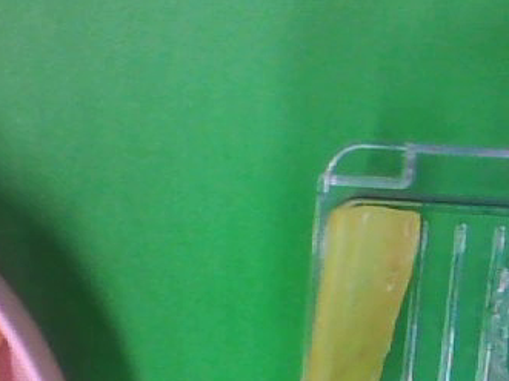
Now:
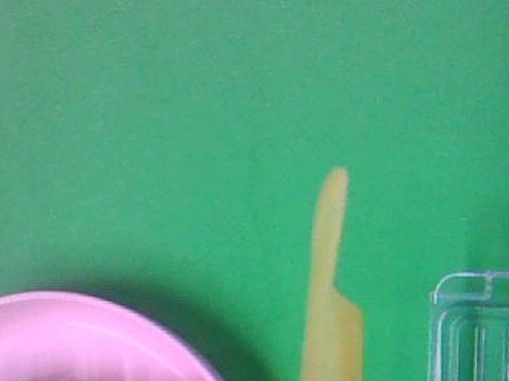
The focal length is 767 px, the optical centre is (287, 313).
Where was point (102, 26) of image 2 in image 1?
out of view
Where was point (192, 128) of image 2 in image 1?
out of view
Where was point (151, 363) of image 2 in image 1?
out of view
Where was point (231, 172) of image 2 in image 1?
out of view
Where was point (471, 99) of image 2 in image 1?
out of view
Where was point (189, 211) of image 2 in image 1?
out of view
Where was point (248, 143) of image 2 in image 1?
out of view
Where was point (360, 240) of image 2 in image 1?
[216, 80]
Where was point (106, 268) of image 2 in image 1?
out of view
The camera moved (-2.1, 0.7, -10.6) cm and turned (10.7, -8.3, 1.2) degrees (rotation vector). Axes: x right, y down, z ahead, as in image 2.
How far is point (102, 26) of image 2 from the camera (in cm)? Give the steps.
In image 1: out of view, so can't triangulate
Depth ≈ 37.5 cm
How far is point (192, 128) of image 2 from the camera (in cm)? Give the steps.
In image 1: out of view, so can't triangulate
Depth ≈ 36.4 cm
